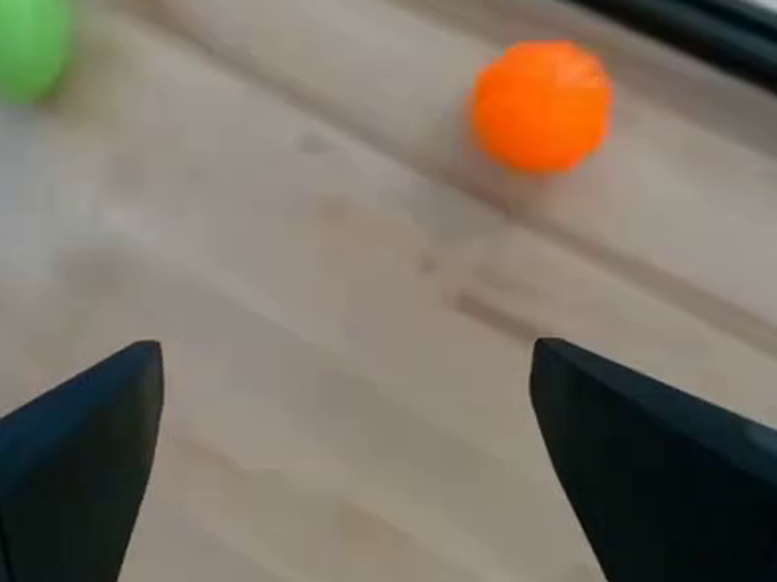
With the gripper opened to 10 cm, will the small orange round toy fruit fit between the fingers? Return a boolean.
True
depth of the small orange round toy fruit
24.0 cm
